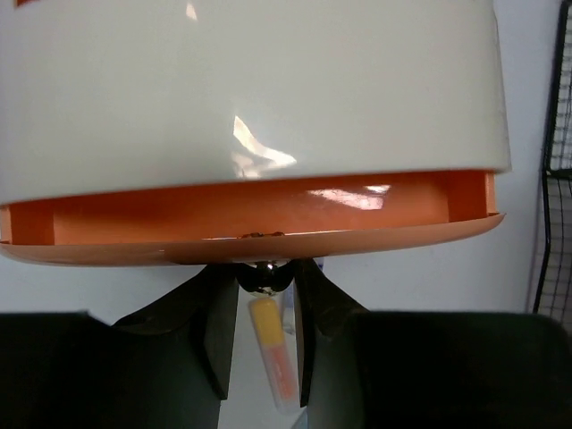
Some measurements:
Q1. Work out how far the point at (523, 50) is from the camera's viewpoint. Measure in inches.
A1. Approx. 14.0in

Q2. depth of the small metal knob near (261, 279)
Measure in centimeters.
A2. Approx. 13.2cm

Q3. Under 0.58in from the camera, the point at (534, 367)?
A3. No

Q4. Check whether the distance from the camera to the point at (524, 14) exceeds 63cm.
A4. No

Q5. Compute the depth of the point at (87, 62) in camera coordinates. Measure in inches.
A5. Approx. 3.4in

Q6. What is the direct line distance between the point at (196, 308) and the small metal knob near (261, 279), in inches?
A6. Approx. 2.0in

